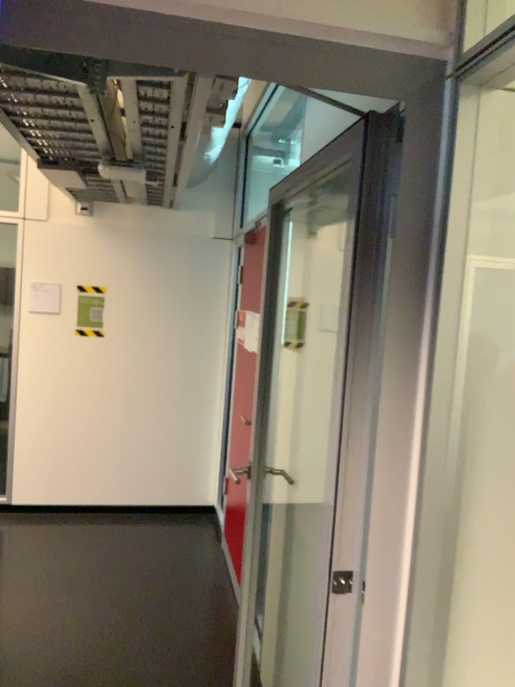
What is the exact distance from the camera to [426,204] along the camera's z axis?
116 cm

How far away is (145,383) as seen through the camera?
436cm

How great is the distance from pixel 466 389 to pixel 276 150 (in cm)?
315

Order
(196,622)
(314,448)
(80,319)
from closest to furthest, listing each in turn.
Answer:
(314,448) < (196,622) < (80,319)

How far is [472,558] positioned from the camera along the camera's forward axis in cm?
126

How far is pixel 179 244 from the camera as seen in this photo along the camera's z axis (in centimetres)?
434

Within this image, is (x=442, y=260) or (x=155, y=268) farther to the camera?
(x=155, y=268)

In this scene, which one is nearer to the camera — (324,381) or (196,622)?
(324,381)

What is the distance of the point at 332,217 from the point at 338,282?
26 centimetres

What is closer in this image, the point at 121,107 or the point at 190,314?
the point at 121,107

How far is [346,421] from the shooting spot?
128 cm

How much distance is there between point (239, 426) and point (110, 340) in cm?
120

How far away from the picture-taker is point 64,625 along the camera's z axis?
2846 mm

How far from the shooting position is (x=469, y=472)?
4.10 feet

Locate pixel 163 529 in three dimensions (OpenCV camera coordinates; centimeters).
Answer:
(-66, 138, 413)

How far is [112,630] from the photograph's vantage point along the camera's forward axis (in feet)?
9.30

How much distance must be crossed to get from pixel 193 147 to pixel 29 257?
217cm

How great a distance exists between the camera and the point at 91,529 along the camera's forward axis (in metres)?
4.06

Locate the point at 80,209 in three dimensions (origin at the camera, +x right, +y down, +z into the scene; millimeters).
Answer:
(-1275, -917, 4184)

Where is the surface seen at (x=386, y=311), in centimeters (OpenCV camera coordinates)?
(27, -5, 120)

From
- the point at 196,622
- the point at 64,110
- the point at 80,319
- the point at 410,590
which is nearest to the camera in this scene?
the point at 410,590

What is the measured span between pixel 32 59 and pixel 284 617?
2034 mm

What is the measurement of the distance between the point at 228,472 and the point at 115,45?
10.3 feet
